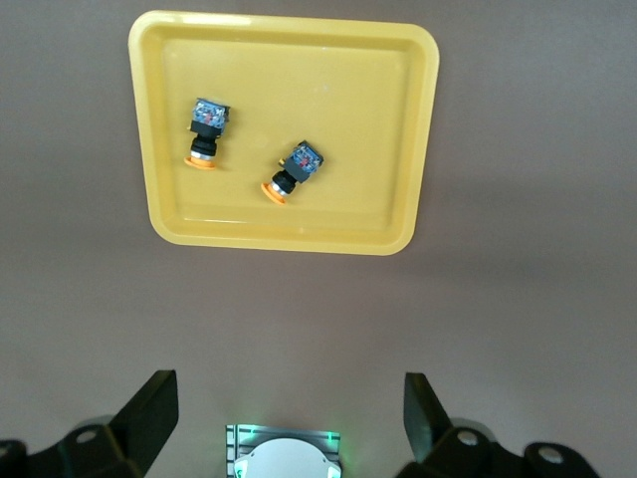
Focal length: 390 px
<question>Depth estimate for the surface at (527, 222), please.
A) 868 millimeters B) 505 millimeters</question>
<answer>B</answer>
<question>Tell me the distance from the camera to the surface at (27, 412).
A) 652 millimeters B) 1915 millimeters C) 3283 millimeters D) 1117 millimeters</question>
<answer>A</answer>
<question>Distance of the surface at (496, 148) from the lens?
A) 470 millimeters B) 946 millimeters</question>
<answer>A</answer>
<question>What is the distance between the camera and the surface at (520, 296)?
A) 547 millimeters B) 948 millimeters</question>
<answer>A</answer>
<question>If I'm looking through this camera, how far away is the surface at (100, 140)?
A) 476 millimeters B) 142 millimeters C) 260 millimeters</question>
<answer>A</answer>
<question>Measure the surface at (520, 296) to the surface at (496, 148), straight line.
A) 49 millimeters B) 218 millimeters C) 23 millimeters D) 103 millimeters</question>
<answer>B</answer>
